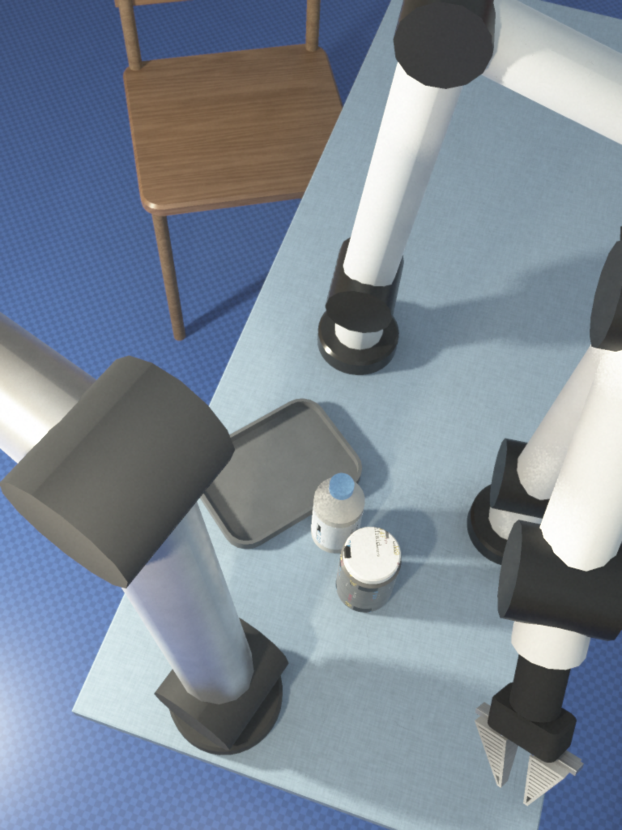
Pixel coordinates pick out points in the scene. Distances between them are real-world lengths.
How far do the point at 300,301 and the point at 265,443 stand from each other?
10.15 inches

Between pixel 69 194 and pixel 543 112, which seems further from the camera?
pixel 69 194

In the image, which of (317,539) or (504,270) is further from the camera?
(504,270)

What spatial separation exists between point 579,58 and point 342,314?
47.8cm

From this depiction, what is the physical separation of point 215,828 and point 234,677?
83.3 centimetres

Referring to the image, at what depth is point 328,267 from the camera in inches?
55.69

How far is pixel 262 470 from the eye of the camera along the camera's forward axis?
123.3 centimetres

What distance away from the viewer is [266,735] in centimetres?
105.4

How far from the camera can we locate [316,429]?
4.160 ft

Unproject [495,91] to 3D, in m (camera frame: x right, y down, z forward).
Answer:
(0.340, -0.597, 1.627)

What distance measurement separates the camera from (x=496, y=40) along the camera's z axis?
2.673 ft

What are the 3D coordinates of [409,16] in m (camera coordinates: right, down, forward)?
(0.089, -0.359, 0.795)

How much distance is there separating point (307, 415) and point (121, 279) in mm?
1052

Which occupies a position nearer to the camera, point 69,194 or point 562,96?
point 562,96

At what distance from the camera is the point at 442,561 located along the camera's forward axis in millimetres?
1180

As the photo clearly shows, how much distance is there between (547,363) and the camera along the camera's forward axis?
1340 millimetres

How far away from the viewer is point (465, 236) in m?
1.456
